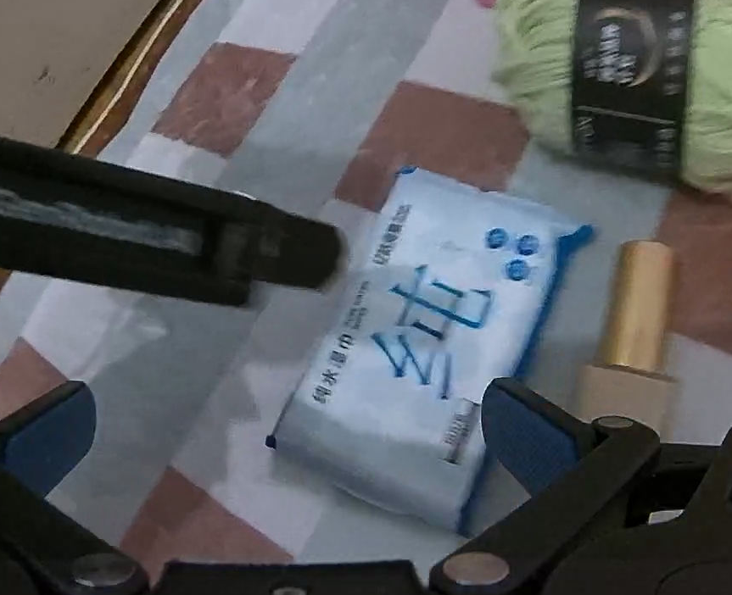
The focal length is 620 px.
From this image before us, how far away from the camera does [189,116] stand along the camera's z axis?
308mm

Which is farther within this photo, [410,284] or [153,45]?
[153,45]

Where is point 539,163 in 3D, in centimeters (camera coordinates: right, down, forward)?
(6.8, -5.0, 23.7)

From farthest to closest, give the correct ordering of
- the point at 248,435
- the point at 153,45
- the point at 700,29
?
the point at 153,45 > the point at 248,435 > the point at 700,29

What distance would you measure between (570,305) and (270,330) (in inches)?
4.42

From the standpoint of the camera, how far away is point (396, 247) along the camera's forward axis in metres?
0.222

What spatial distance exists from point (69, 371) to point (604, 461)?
0.254 meters

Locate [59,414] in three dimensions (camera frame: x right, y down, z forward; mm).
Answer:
(-54, 22, 104)

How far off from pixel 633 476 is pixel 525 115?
160 millimetres

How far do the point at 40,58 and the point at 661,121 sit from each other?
34.2 centimetres

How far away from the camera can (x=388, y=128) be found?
268mm

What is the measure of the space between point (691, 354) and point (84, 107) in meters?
0.352

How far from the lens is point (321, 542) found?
208 mm

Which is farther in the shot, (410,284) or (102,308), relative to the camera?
(102,308)

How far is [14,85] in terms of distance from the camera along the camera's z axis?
1.064 ft

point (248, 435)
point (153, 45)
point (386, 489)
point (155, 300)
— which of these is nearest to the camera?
point (386, 489)

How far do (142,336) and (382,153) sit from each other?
129mm

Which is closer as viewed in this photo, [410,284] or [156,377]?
[410,284]

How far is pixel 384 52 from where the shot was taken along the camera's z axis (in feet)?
0.940

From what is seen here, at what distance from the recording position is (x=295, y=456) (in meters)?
0.217

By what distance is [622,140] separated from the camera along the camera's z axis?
0.629 ft

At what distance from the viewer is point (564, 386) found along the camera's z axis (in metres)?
0.203

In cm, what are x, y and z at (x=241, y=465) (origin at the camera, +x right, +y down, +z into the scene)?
(-4.5, 6.3, 22.8)
